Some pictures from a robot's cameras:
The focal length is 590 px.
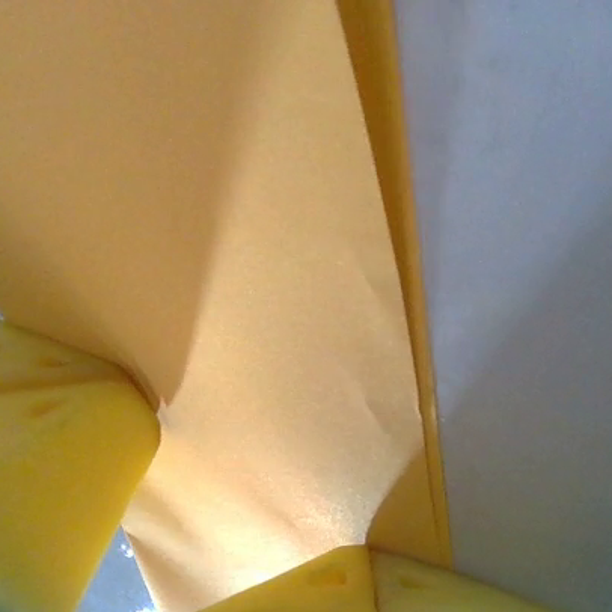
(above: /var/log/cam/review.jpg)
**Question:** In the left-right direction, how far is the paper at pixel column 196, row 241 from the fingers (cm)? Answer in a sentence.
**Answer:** The left/right displacement of the paper at pixel column 196, row 241 relative to the tool tip is 2.4 centimeters to the left.

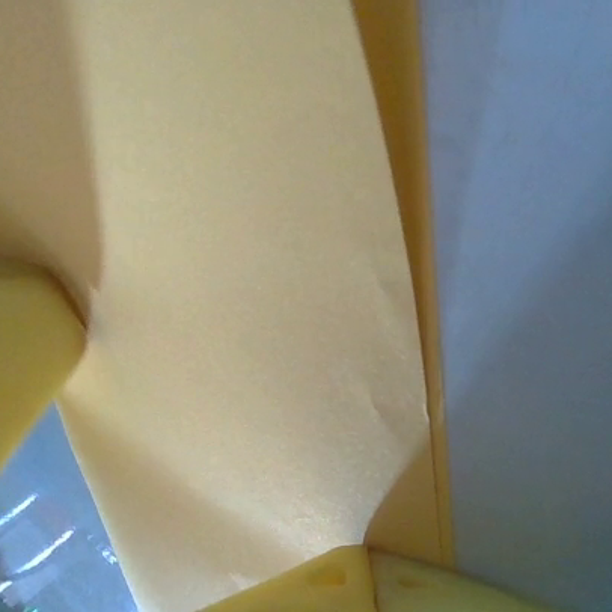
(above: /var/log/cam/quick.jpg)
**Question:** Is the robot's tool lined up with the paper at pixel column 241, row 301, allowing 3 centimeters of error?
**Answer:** No.

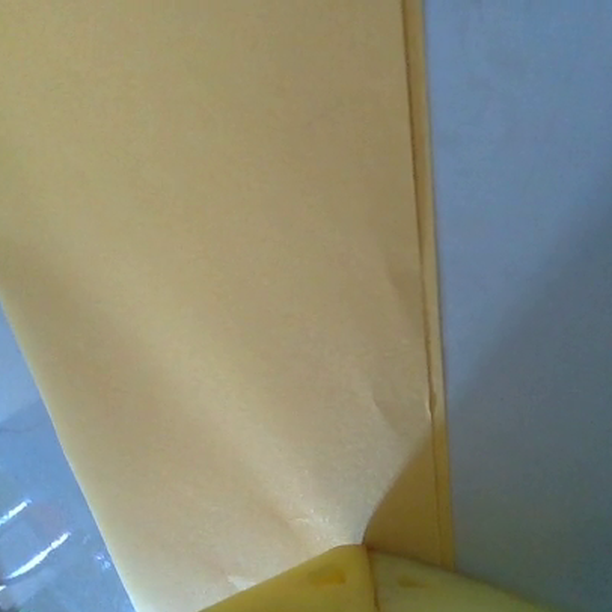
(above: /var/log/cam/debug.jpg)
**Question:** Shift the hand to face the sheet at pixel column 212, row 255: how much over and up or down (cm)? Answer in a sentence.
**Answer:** Before approaching the sheet at pixel column 212, row 255, the arm must first move 2.4 centimeters to the left and 4.9 centimeters up.

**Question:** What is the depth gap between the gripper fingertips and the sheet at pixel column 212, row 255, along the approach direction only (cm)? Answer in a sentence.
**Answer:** Along the gripper's pointing direction, the sheet at pixel column 212, row 255 lies ahead of the fingertips by 1.1 centimeters.

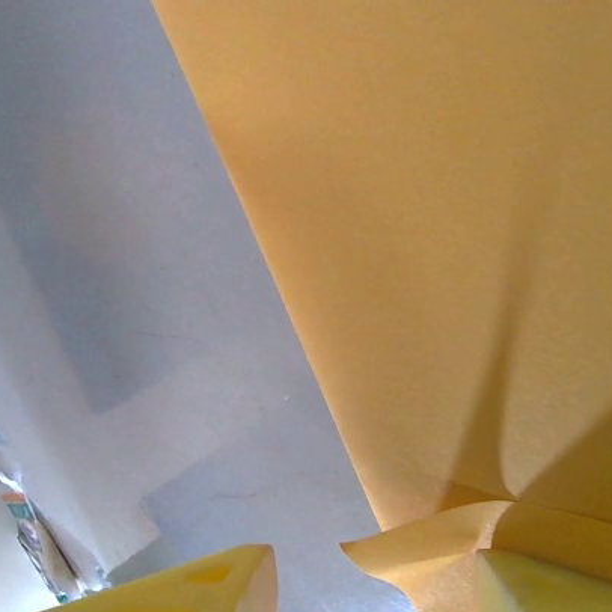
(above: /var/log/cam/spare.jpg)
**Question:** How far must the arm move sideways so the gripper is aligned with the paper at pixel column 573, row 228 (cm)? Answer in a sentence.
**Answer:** The lateral shift required before the jaws line up with the paper at pixel column 573, row 228 is 1.8 centimeters to the right.

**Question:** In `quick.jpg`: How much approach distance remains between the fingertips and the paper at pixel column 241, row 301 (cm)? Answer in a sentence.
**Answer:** Projected onto the approach axis, the distance from the fingertips to the paper at pixel column 241, row 301 comes to 0.7 centimeters.

